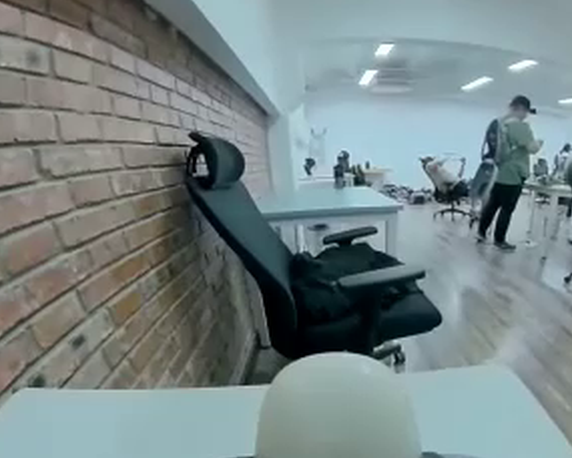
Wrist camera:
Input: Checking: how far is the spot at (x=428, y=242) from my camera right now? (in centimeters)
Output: approximately 334.4 cm
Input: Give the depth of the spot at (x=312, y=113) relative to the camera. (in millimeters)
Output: approximately 5748 mm
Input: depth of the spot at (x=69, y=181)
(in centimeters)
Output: approximately 48.9 cm
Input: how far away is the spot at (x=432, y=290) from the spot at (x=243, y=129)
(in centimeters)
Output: approximately 171.7 cm
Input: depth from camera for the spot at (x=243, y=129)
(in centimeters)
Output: approximately 181.4 cm
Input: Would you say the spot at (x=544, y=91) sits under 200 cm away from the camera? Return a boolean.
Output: false
